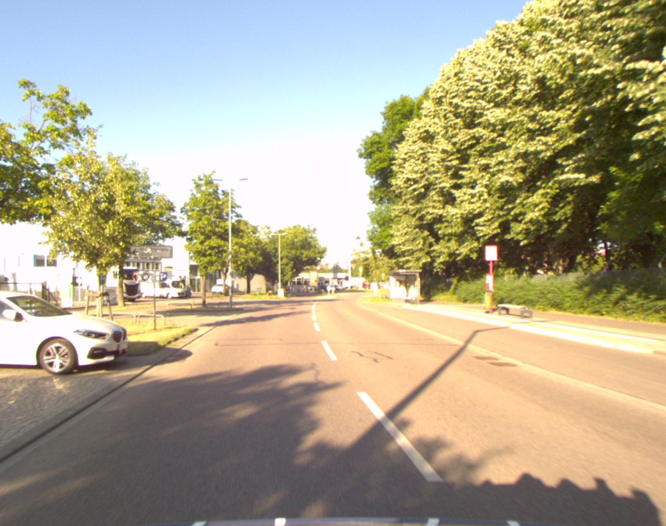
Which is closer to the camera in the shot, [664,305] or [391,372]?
[391,372]

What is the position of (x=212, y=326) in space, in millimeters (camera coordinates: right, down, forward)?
(-5105, 2656, 18316)

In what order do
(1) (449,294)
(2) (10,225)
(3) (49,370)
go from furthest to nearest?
(1) (449,294) > (2) (10,225) > (3) (49,370)

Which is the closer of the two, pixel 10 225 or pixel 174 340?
pixel 174 340

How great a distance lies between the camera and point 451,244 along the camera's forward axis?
100 feet

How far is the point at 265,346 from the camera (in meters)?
12.3

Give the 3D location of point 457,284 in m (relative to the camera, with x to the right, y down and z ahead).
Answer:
(9.79, 1.81, 37.97)

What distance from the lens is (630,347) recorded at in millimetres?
10881

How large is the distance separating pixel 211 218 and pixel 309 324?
14.5 m

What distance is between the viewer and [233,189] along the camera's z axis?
106ft

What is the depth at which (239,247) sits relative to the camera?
5567 centimetres

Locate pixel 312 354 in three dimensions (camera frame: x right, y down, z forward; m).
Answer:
(-0.55, 2.20, 10.73)

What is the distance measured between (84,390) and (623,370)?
32.1 feet

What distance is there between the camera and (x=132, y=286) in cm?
4116

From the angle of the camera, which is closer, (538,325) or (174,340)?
(174,340)

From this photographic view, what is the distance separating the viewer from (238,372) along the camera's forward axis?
8732mm

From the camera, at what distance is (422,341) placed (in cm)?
1358

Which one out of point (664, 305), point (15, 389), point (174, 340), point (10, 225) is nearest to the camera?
point (15, 389)

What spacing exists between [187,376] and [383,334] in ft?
26.2

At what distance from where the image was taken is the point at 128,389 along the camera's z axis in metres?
7.21

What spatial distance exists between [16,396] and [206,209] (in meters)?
25.1

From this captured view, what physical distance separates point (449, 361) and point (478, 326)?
7.29 meters

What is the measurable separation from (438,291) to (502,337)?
26.2 metres
